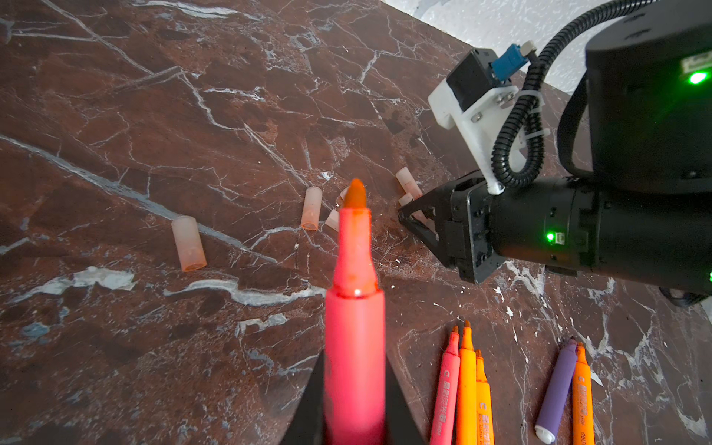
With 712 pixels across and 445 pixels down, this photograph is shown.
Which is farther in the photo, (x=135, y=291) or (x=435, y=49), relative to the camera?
(x=435, y=49)

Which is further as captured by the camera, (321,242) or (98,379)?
(321,242)

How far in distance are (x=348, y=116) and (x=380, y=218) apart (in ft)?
0.42

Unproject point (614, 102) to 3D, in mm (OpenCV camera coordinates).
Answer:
(106, -46, 102)

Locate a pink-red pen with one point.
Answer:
(354, 308)

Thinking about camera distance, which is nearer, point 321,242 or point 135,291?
point 135,291

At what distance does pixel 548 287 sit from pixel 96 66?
0.53m

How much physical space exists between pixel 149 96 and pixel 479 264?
306 millimetres

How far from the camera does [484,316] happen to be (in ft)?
0.89

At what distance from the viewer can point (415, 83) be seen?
0.39 metres

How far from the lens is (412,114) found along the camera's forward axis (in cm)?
35.4

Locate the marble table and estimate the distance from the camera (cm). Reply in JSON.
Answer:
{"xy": [115, 115], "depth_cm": 20.5}

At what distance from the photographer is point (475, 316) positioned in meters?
0.27

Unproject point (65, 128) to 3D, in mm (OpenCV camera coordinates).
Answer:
(-218, -66, 188)

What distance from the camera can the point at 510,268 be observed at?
0.31m

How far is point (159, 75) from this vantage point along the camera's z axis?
0.23 m

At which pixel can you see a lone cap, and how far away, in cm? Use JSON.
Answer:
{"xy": [188, 243], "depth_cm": 18.2}

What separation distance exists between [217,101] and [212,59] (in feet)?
0.17

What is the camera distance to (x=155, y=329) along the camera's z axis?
0.17 meters

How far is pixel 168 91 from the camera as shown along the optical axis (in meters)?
0.23
